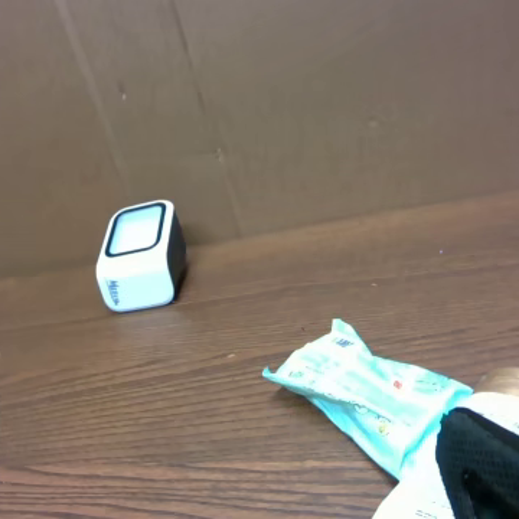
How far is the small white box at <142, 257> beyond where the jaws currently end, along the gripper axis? Approx. 16.1 inches
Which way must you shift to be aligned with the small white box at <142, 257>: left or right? Left
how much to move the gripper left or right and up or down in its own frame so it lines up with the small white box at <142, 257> 3.4 inches to the left and 5.8 inches down
